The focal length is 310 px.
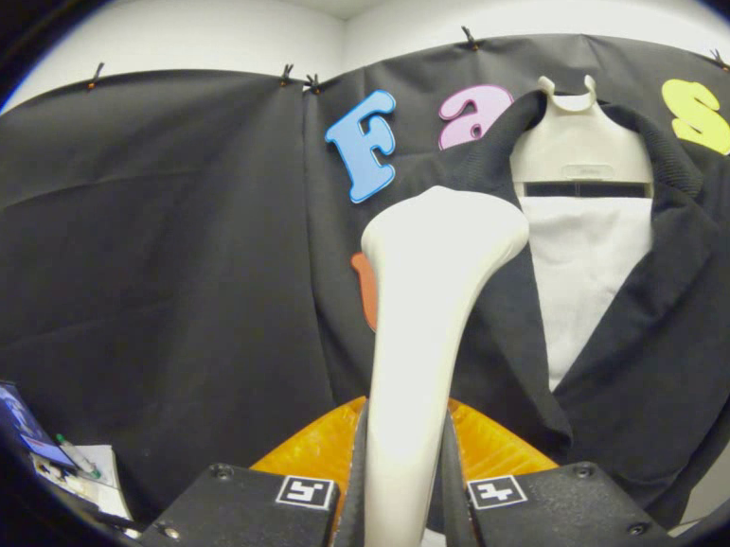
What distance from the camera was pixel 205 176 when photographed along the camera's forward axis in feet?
2.279

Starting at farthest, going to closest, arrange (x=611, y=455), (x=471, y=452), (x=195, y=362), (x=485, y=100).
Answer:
(x=195, y=362), (x=485, y=100), (x=611, y=455), (x=471, y=452)

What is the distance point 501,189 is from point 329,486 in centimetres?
25.9

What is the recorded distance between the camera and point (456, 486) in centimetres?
6.2

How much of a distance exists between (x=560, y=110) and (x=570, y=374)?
280mm

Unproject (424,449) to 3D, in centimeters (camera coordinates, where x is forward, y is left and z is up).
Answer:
(9.2, -1.9, -7.4)

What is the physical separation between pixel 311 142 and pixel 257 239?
0.416m

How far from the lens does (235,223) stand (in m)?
0.773

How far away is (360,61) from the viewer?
93.5 centimetres

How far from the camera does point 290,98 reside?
854 mm

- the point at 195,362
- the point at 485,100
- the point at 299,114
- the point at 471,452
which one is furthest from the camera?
the point at 299,114

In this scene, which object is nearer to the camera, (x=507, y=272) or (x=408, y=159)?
(x=507, y=272)

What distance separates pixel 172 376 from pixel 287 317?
417 mm

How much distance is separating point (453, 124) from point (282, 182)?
0.526 meters

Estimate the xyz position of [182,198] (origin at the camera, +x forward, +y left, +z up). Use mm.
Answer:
(655, 477, 218)

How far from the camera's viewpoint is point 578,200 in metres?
0.197

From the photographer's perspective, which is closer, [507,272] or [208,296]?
[507,272]

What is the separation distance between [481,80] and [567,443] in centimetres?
86.6

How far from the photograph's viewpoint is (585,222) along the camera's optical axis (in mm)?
194

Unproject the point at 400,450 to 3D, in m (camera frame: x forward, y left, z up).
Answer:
(0.093, -0.010, -0.074)

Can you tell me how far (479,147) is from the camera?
0.239 m

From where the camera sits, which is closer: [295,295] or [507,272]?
[507,272]

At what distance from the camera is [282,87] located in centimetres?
82.1
